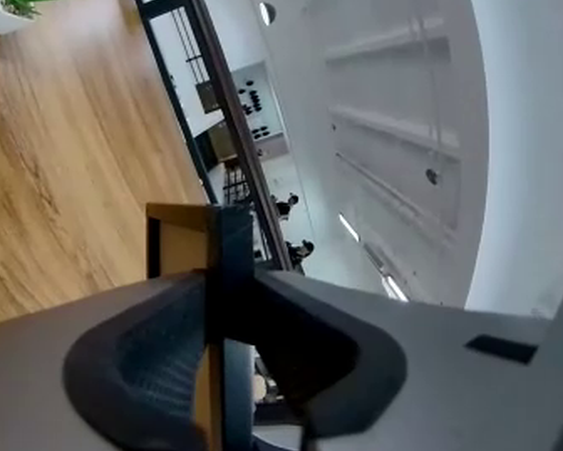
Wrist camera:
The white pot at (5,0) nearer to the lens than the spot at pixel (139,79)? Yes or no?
yes
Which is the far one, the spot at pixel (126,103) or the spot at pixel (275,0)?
the spot at pixel (275,0)
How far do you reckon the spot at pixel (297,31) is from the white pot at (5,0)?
around 586.6 centimetres
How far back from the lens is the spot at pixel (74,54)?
around 23.3 centimetres
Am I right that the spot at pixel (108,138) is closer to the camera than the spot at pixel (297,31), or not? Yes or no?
yes
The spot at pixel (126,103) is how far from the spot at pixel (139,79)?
around 14.1 centimetres
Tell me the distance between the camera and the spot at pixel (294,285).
around 9.8 centimetres
